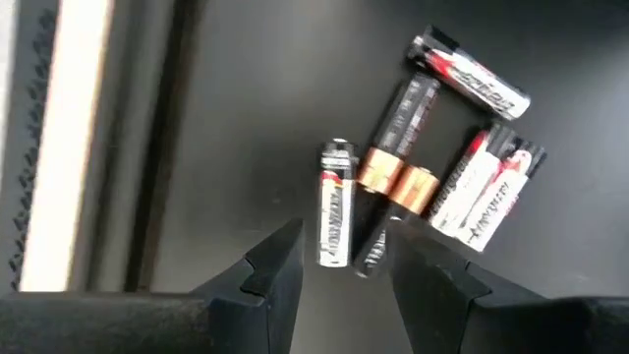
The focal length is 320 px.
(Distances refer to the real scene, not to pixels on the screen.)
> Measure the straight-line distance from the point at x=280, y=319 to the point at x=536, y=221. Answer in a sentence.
The actual distance between the point at x=280, y=319 and the point at x=536, y=221 is close to 135 mm.
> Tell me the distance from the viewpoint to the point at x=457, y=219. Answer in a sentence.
The point at x=457, y=219 appears at a camera distance of 130 mm.
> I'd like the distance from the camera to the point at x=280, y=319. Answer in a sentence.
From the viewpoint of this photo, the point at x=280, y=319 is 69 mm away.
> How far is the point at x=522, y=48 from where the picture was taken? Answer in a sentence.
The point at x=522, y=48 is at a depth of 137 mm.
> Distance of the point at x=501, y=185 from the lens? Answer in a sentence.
Judging by eye, the point at x=501, y=185 is 128 mm from the camera.
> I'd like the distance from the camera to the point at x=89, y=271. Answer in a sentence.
From the lens, the point at x=89, y=271 is about 118 mm away.
